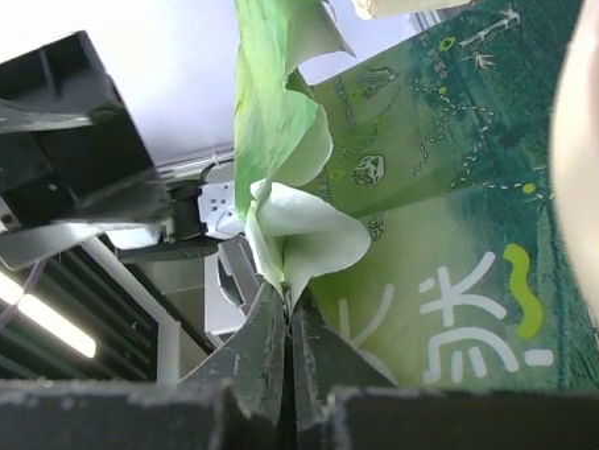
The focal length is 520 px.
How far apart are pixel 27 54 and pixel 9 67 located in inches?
0.41

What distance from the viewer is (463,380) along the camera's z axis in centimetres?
13.5

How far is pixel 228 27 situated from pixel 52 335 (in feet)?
7.954

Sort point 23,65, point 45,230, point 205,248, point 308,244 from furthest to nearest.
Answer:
point 205,248
point 45,230
point 23,65
point 308,244

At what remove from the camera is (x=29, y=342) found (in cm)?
264.6

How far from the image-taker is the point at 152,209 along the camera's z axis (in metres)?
0.255

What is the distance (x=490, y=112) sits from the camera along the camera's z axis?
0.180 m

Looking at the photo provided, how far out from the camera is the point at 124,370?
11.710 feet

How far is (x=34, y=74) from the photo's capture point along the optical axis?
25.4 cm

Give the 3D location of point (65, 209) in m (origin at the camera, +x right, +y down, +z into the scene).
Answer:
(-0.130, -0.009, 0.285)

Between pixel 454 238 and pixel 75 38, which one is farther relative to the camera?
pixel 75 38

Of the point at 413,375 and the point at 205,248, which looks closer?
the point at 413,375

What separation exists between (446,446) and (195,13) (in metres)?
0.786

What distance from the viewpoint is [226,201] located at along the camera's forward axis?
0.638 m

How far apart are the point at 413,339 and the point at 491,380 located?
0.89 inches

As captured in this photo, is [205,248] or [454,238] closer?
[454,238]

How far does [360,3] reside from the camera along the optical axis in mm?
443

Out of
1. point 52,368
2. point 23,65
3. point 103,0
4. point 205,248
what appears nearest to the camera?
point 23,65

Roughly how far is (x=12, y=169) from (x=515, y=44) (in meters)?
0.252

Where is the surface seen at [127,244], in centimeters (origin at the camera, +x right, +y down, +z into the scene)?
(-20.6, 2.4, 61.9)

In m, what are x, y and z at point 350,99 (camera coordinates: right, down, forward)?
(0.020, -0.050, 0.208)

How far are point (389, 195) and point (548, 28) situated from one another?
0.086 m

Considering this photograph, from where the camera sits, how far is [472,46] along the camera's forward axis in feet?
0.644
